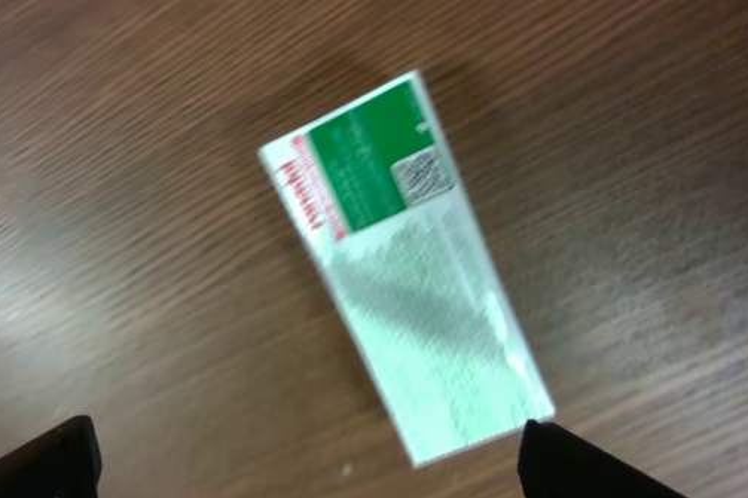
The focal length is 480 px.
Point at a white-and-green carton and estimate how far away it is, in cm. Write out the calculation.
Location: (363, 170)
Opposite edges: (337, 110), (474, 443)
Span in pixels = √((474 - 337)² + (443 - 110)²) = 360 px
Physical span ≈ 11.8 cm
Depth = focal length · physical span / span in pixels = 480 · 11.8 / 360 = 15.7 cm
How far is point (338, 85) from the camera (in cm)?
16.5
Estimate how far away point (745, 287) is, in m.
0.173
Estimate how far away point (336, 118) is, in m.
0.142
